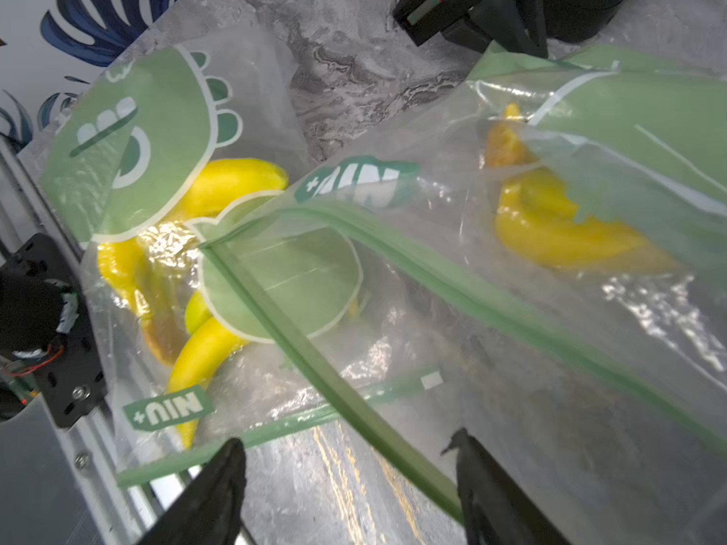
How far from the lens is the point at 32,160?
0.400 m

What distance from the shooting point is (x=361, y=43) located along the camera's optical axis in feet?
1.163

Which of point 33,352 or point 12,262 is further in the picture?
point 12,262

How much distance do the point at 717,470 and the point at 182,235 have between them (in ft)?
1.189

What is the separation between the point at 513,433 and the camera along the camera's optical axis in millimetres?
223

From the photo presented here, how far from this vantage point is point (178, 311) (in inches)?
9.28

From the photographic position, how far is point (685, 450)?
0.680 ft

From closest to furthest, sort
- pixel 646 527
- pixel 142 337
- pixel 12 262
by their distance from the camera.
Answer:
pixel 646 527 < pixel 142 337 < pixel 12 262

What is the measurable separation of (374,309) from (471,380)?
0.086m

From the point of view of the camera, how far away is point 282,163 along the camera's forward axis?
9.54 inches

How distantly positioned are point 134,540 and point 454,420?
25.4 cm

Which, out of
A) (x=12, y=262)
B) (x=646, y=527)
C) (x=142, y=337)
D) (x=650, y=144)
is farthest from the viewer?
(x=12, y=262)

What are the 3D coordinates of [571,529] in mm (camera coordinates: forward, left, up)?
(204, -127, -147)

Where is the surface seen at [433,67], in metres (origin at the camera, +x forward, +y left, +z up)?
(0.329, -0.069, 0.192)

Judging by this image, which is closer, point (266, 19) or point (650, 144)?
point (650, 144)

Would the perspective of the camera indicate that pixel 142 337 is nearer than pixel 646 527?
No

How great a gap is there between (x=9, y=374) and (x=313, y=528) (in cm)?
29.4

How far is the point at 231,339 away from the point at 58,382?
19.7cm

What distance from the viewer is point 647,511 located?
7.91 inches

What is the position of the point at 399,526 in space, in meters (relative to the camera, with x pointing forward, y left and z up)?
(0.216, -0.023, -0.157)

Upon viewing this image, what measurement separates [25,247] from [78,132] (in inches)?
7.81

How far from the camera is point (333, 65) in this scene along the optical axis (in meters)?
0.352

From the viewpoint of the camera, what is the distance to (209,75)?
0.783 feet
